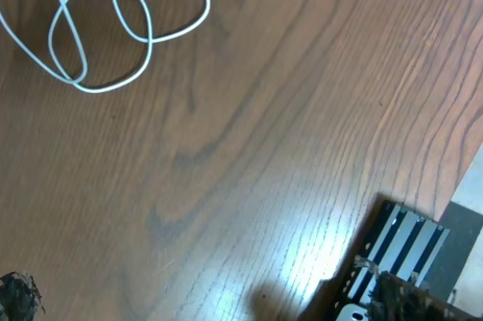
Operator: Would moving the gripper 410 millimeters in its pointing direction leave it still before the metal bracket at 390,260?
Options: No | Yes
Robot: No
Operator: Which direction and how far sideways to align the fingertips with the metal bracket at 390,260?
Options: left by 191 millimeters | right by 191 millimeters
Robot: right by 191 millimeters
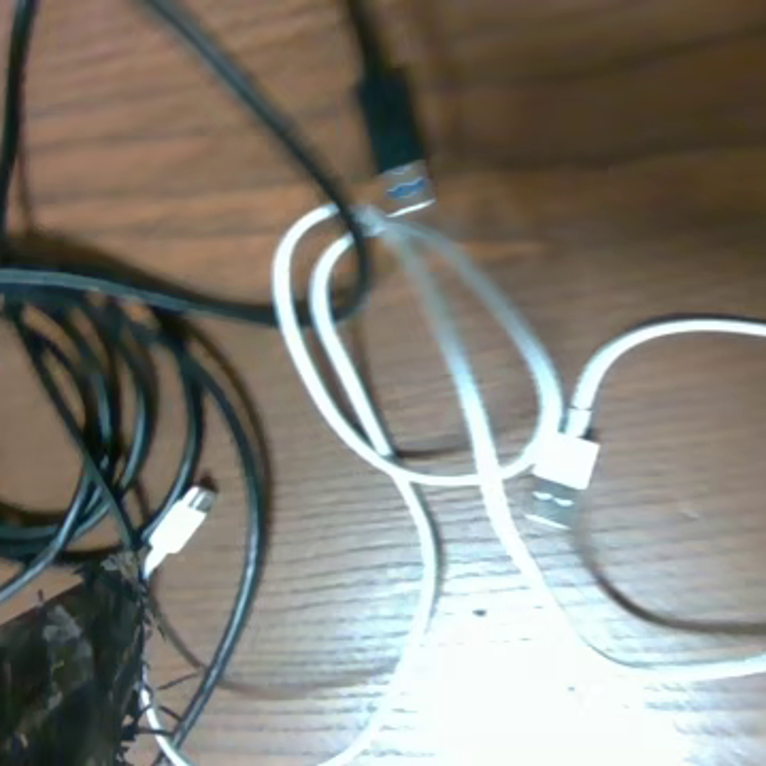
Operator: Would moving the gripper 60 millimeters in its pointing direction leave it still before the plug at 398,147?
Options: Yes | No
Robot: Yes
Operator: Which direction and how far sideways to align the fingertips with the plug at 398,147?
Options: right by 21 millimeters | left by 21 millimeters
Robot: left by 21 millimeters
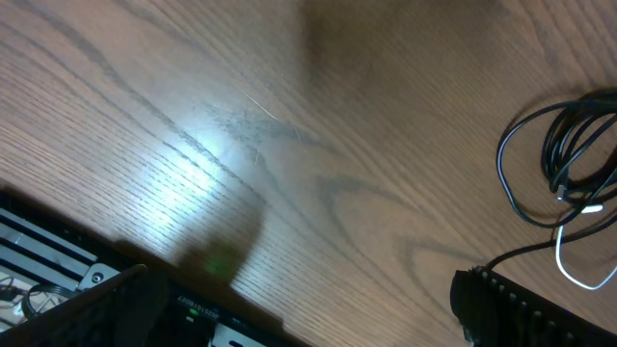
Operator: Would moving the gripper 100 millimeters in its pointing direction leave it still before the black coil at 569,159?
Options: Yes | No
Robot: Yes
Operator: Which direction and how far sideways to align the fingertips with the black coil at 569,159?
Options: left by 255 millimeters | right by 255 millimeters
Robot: right by 255 millimeters
